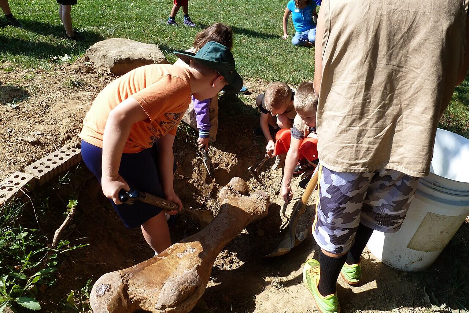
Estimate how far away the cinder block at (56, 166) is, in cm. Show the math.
Edge pixels: (25, 173), (78, 143)
Physical size ≈ 40.8 cm
Size in pixels = √((78 − 25)² + (173 − 143)²) = 61 px
Focal length ≈ 330 px
Distance = focal length × physical size ÷ size in pixels = 330 × 40.8 ÷ 61 = 220.7 cm
